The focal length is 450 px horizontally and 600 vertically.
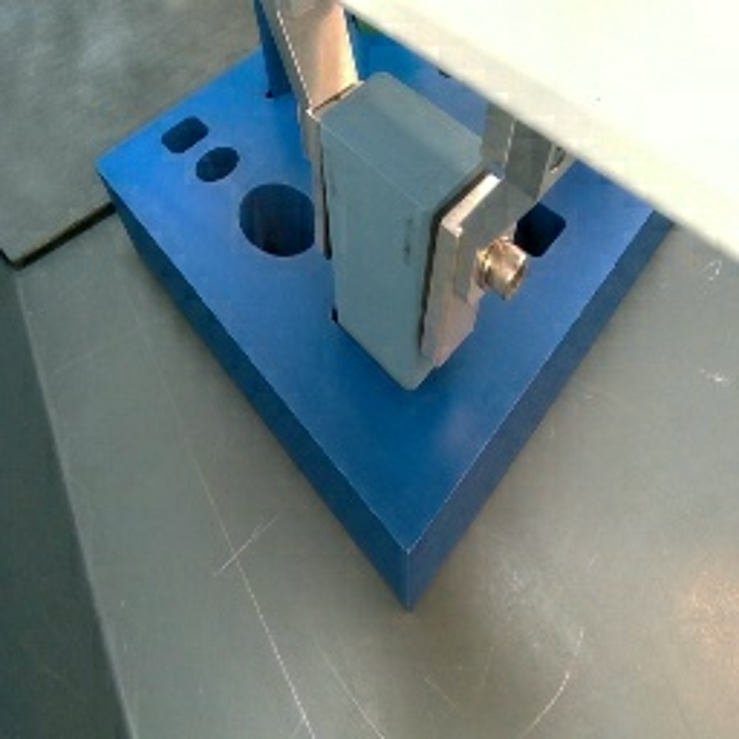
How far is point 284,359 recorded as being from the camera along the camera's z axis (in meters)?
0.170

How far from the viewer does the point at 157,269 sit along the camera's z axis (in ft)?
0.805

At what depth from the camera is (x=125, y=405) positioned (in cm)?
22.8

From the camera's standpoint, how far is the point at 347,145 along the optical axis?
0.122 meters

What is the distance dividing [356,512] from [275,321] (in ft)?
0.212

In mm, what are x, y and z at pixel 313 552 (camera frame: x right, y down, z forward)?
(-19, 55, 185)

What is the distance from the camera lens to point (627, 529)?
178 mm

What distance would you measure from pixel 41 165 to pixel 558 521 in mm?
332

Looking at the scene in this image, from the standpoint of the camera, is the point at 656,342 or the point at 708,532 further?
the point at 656,342

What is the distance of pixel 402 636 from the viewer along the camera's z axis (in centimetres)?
16.8

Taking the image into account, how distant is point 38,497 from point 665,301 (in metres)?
0.303

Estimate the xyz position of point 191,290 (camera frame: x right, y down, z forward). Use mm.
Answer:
(-74, -27, 198)

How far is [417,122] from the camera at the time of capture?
0.407 ft

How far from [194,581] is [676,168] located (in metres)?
0.186

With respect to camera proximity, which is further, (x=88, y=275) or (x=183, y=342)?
(x=88, y=275)

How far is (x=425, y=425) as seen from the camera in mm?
154

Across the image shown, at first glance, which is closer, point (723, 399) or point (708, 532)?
point (708, 532)
